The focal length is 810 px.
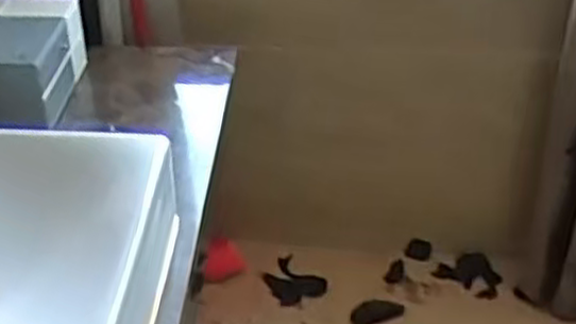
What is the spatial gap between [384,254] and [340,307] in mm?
305

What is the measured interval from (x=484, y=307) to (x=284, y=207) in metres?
0.498

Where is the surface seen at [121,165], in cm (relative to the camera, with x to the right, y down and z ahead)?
(-21.4, 0.5, 103.3)

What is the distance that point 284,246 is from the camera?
2.038 m

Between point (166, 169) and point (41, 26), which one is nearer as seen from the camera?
point (166, 169)

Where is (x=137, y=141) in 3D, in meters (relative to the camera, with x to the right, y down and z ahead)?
(-0.193, -0.026, 1.034)

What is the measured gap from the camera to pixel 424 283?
76.84 inches

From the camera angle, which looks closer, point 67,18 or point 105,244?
point 105,244

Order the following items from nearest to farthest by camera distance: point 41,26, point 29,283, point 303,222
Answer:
point 29,283 → point 41,26 → point 303,222

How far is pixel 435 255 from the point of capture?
201.6 centimetres

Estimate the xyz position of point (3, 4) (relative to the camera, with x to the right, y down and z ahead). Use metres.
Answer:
(-0.486, -0.269, 1.339)

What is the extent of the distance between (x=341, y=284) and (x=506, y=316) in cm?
36.8

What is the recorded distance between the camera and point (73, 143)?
1.021 m

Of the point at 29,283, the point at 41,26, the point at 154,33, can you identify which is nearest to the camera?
the point at 29,283

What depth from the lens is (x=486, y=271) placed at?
2020 millimetres

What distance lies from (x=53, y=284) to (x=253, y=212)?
95.5 centimetres

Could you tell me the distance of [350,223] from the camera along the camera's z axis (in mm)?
2060

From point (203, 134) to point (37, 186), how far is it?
879 mm

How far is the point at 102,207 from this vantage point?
3.375 feet

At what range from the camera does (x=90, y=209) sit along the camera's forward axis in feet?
3.362

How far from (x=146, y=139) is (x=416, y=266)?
109.8 centimetres

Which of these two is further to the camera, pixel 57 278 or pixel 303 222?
pixel 303 222

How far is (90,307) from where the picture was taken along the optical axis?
1.010 m
